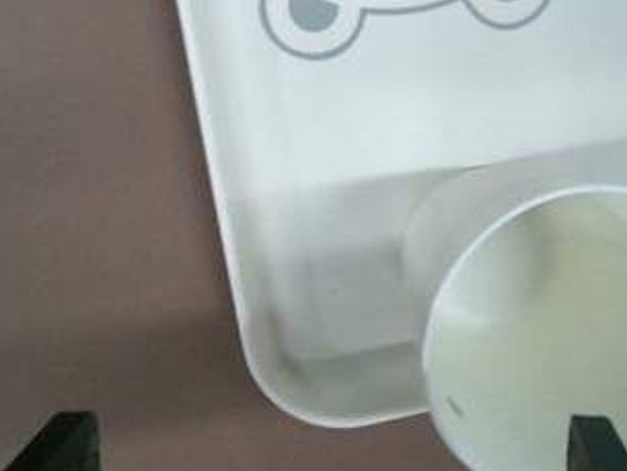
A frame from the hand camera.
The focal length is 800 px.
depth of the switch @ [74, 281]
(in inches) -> no switch visible
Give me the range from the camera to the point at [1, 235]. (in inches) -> 9.9 inches
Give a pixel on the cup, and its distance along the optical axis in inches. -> [582, 346], 9.5 inches
